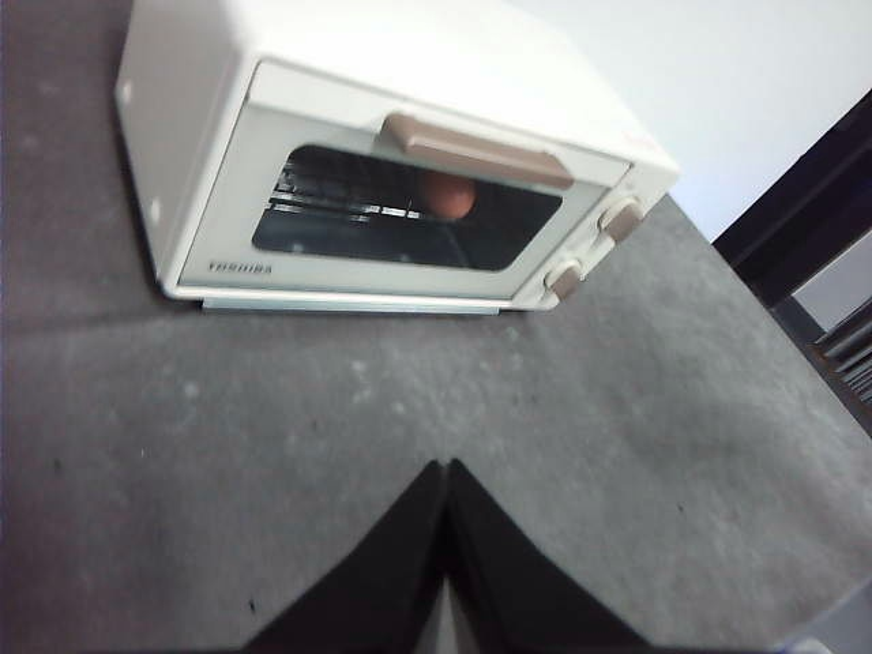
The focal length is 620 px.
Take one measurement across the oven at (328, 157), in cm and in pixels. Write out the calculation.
Physical span: about 39.6 cm
Opposite edges: (128, 157), (666, 157)
Span in the image = 666 - 128 = 538 px
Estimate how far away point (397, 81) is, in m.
0.33
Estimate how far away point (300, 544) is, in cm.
35.8
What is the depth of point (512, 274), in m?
0.54
